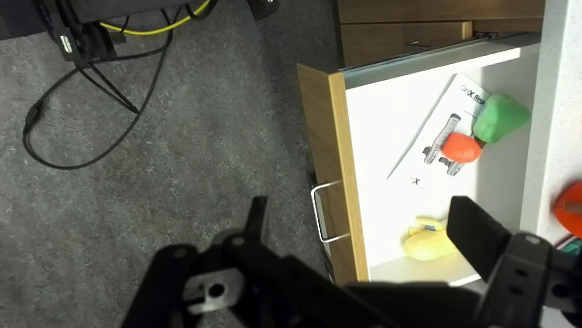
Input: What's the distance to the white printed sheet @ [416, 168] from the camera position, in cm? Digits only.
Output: 57.9
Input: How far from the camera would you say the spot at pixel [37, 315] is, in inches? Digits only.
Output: 53.8
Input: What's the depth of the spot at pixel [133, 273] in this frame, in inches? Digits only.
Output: 54.0
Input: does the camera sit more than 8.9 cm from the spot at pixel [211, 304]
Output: yes
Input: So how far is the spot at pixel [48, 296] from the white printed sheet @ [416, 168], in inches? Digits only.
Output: 59.5
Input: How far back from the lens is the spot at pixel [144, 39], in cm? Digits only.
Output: 105.0
